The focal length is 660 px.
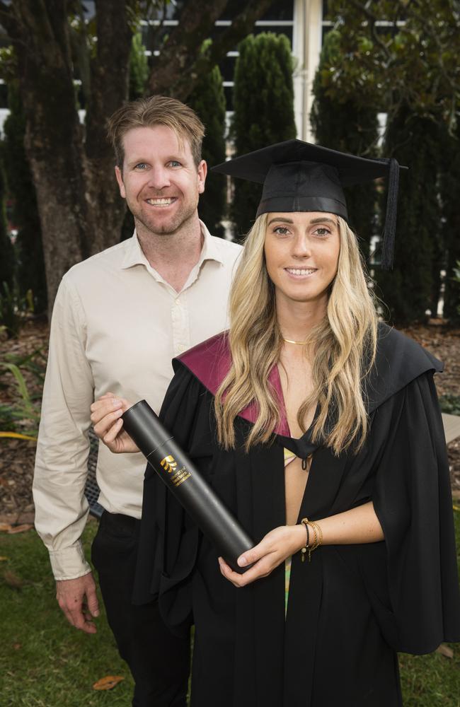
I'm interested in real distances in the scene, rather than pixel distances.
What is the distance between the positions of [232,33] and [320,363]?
3.59 meters

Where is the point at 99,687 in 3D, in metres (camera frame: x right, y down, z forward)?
(-0.58, 1.49, 2.94)

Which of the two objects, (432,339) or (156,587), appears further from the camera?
(432,339)

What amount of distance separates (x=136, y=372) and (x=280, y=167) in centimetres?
81

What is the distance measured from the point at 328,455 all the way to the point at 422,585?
43 centimetres

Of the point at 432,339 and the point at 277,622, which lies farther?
the point at 432,339

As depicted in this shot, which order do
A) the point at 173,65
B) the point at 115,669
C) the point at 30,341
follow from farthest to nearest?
the point at 30,341, the point at 173,65, the point at 115,669

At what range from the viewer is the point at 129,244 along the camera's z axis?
232 cm

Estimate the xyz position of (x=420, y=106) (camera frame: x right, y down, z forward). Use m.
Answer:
(2.02, -2.63, 7.04)

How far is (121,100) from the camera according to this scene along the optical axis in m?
4.50

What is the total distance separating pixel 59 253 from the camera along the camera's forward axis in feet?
16.4

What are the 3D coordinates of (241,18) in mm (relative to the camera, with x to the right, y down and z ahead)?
(80, -2296, 4531)

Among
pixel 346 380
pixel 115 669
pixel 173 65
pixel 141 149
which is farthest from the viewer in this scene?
pixel 173 65

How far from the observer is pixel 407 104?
25.3ft

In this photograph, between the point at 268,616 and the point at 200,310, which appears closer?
the point at 268,616

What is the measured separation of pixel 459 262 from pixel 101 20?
4076 millimetres

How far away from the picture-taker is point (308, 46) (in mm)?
14602

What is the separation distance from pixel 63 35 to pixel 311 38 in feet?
39.4

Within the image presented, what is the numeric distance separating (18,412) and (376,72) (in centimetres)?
467

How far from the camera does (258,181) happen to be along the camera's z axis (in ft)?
6.86

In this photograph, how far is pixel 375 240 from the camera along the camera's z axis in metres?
8.88

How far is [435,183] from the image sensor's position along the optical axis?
26.5ft

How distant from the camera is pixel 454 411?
5516 mm
